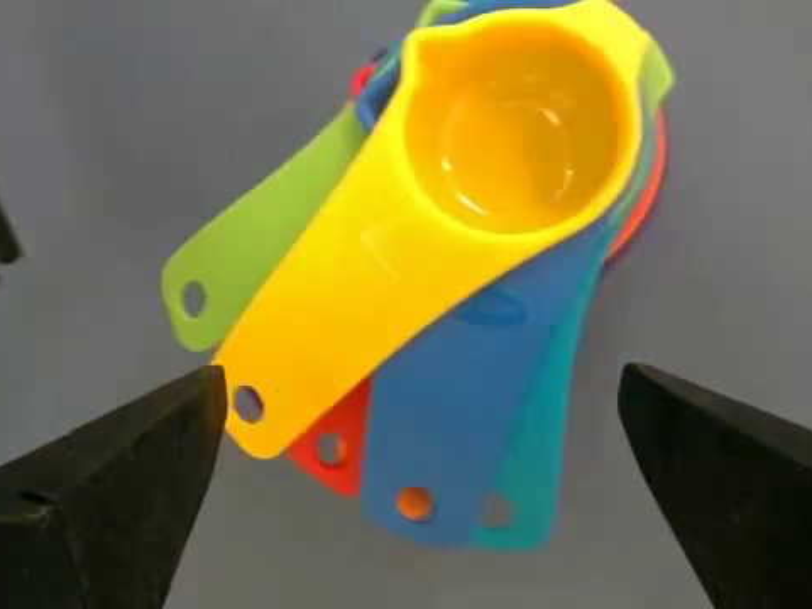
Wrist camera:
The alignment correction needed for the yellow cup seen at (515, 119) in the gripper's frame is 0.022 metres right and 0.052 metres up.
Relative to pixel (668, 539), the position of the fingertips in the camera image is higher.
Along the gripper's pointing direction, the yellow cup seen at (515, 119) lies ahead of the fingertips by 0.043 metres.
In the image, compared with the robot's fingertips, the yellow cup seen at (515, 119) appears higher.
